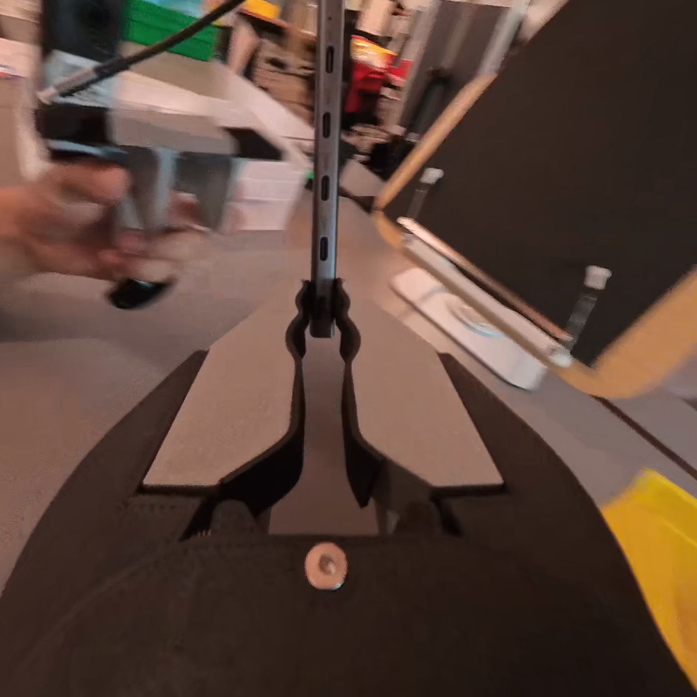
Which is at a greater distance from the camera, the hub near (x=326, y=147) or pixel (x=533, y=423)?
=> pixel (x=533, y=423)
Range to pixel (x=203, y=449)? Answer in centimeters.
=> approx. 7.0 cm
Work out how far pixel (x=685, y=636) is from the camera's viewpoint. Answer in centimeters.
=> approx. 30.9 cm
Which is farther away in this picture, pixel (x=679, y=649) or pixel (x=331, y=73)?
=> pixel (x=679, y=649)
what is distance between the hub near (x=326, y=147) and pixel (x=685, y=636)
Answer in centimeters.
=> approx. 42.6 cm
